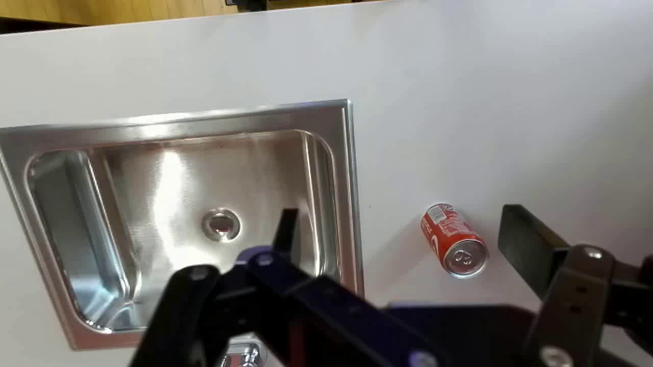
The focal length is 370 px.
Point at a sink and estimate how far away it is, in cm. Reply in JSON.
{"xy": [344, 203], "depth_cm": 53.0}
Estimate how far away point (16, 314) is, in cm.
59.0
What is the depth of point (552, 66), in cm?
46.7
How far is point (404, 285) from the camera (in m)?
0.578
